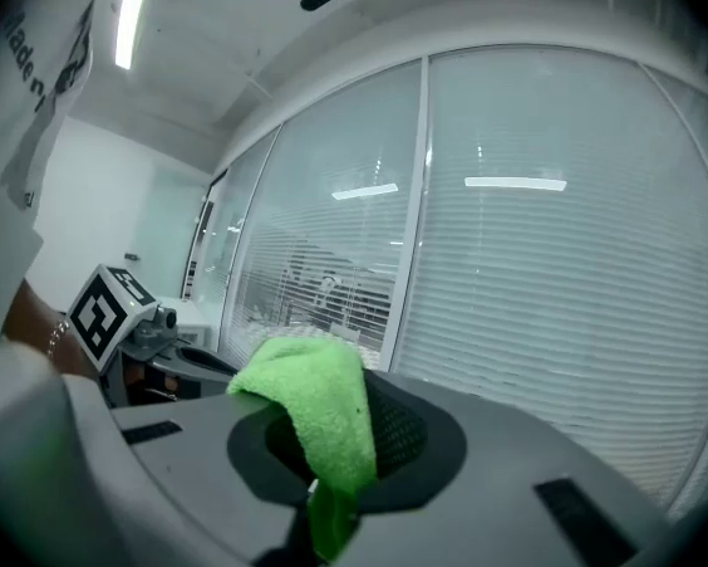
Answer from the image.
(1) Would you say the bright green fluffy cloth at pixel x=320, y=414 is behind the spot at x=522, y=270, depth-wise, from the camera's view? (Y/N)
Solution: N.
